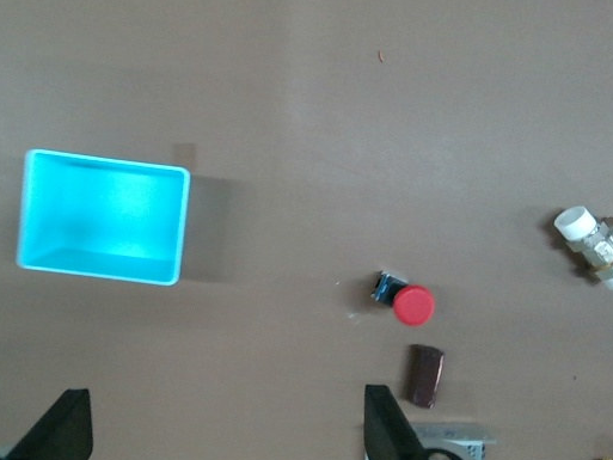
What's the depth of the cyan tray located at <103, 219> in this frame? Tell me briefly. 49.6 centimeters.
Before grasping the cyan tray located at <103, 219>, what lateral and vertical alignment move is needed? Answer in a sentence. The offset is 15.8 centimeters to the left and 3.7 centimeters up.
